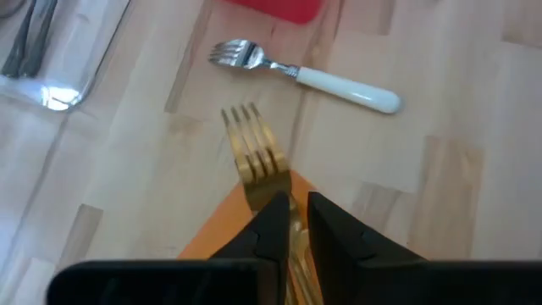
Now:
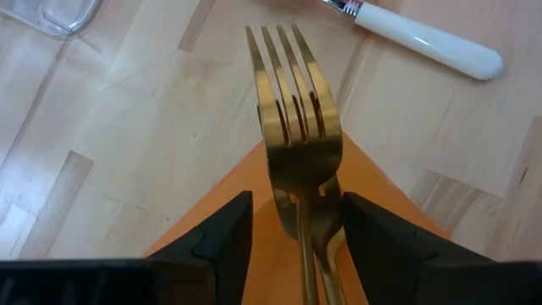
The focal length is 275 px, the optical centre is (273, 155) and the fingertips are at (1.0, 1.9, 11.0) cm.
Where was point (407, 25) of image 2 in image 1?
[334, 81]
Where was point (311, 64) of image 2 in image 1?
[265, 128]
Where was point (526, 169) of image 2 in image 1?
[427, 172]
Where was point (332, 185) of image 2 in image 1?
[293, 201]
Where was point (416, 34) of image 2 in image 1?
[340, 86]
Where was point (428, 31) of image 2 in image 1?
[349, 84]
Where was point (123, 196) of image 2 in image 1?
[131, 235]
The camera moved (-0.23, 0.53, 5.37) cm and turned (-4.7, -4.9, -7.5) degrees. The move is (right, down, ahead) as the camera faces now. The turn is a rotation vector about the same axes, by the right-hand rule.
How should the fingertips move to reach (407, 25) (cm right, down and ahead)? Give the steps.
In image 1: (334, 81)
Lens distortion: small
Corrected for the turn = (334, 81) rotated by (4.7, 4.9, 7.5) degrees = (372, 65)
Shift in y = 65 - 25 = 40 px
Pixels from centre = 65 - 155 = -90 px
Depth = (focal length × move down - pixels from centre × move ahead) / shift = (275 × 0.53 - (-90) × 5.37) / 40 = (145.75 - (-483.3)) / 40 = 629.05 / 40 = 15.7 cm
Right of the camera ≈ 7.8 cm
Down from the camera ≈ -7.5 cm
From the fingertips = (right, down, depth) - fingertips = (7.8, -7.5, 15.7) - (1.0, 1.9, 11.0) = (6.8, -9.4, 4.7) cm
Between the fingers? no
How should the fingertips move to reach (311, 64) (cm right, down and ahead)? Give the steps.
In image 1: (265, 128)
Lens distortion: small
Corrected for the turn = (265, 128) rotated by (4.7, 4.9, 7.5) degrees = (294, 106)
Shift in y = 106 - 64 = 42 px
Pixels from centre = 106 - 155 = -49 px
Depth = (focal length × move down - pixels from centre × move ahead) / shift = (275 × 0.53 - (-49) × 5.37) / 42 = (145.75 - (-263.13)) / 42 = 408.88 / 42 = 9.7 cm
Right of the camera = (x - centre x) × depth / focal length = (311 - 273) × 9.7 / 275 = 1.3 cm
Down from the camera = (y - centre y) × depth / focal length = (64 - 155) × 9.7 / 275 = -3.2 cm
From the fingertips = (right, down, depth) - fingertips = (1.3, -3.2, 9.7) - (1.0, 1.9, 11.0) = (0.3, -5.1, -1.3) cm
Between the fingers? no
